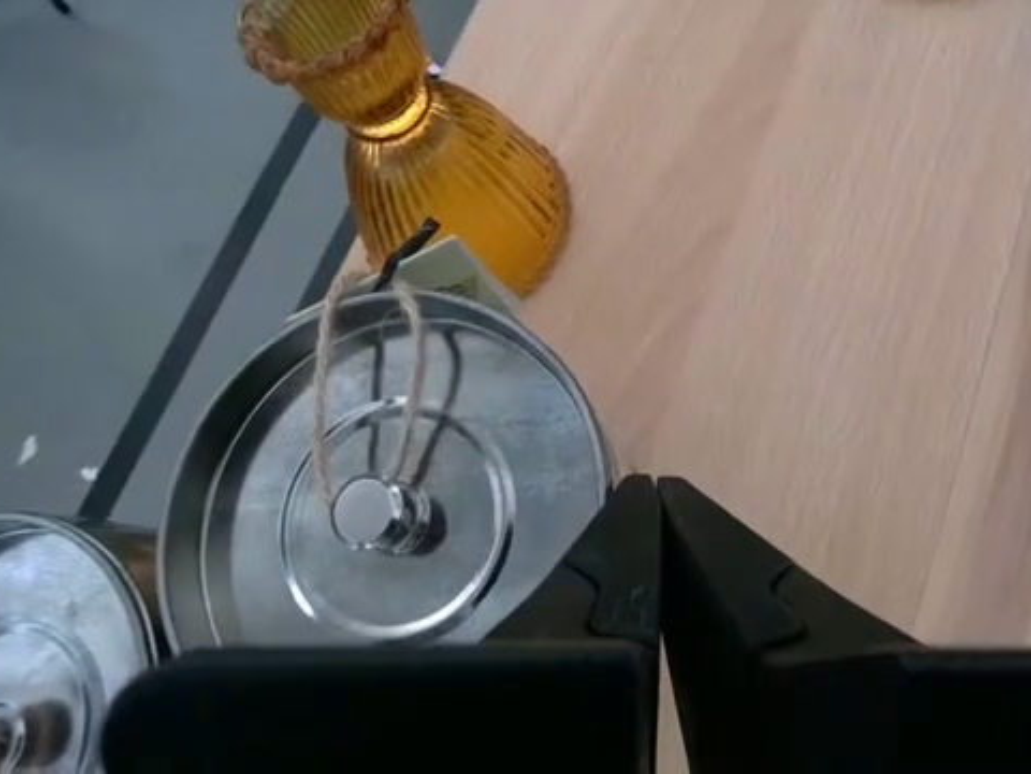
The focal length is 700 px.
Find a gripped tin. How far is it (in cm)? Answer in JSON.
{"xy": [291, 570], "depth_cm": 11.0}
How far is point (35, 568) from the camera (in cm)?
11.9
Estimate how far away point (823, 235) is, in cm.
20.4
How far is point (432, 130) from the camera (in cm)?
17.7
